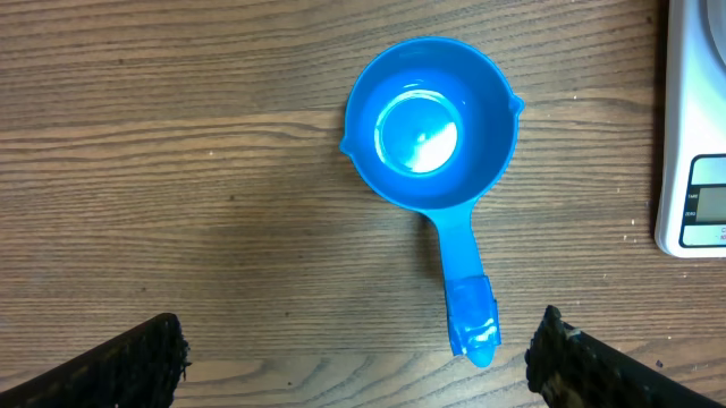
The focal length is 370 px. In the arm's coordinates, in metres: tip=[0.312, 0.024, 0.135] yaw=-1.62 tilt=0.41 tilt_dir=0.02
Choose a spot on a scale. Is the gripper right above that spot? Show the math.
Scale: at (692, 210)
Spot straight below the gripper: (369, 245)
Offset right in the image: about 0.190 m
Offset up in the image: about 0.026 m
Image right, in the arm's axes = (cos(yaw), sin(yaw)) = (cos(-1.62), sin(-1.62)) = (-0.049, -0.999)
Image up, in the arm's axes = (-sin(yaw), cos(yaw)) = (0.999, -0.049)
Move = offset right * image right + offset up * image up = 0.190 * (-0.049, -0.999) + 0.026 * (0.999, -0.049) = (0.017, -0.191) m
New position = tip + move = (0.312, 0.024) + (0.017, -0.191) = (0.329, -0.167) m
Distance to move = sqrt(0.017^2 + (-0.191)^2) = 0.192 m
Lined up (within 0.02 m)? 0.192 >= 0.02, so no
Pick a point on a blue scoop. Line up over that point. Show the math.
Blue scoop: at (435, 108)
Spot straight below the gripper: (369, 245)
Offset right in the image: about 0.039 m
Offset up in the image: about 0.086 m
Image right, in the arm's axes = (cos(yaw), sin(yaw)) = (cos(-1.62), sin(-1.62)) = (-0.049, -0.999)
Image up, in the arm's axes = (-sin(yaw), cos(yaw)) = (0.999, -0.049)
Move = offset right * image right + offset up * image up = 0.039 * (-0.049, -0.999) + 0.086 * (0.999, -0.049) = (0.084, -0.043) m
New position = tip + move = (0.312, 0.024) + (0.084, -0.043) = (0.396, -0.019) m
Distance to move = sqrt(0.084^2 + (-0.043)^2) = 0.094 m
Already lined up (within 0.02 m)? 0.094 >= 0.02, so no
